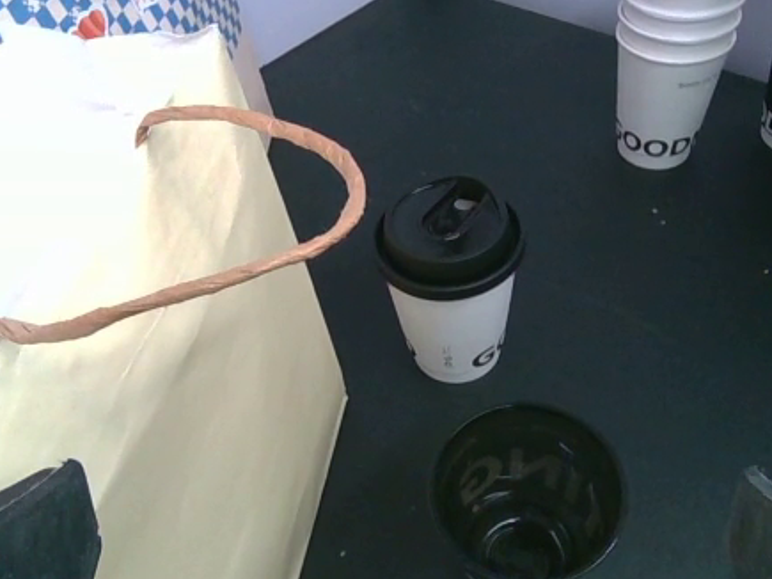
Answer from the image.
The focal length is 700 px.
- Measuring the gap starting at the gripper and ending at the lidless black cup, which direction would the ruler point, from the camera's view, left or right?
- right
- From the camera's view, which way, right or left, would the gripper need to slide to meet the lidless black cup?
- right
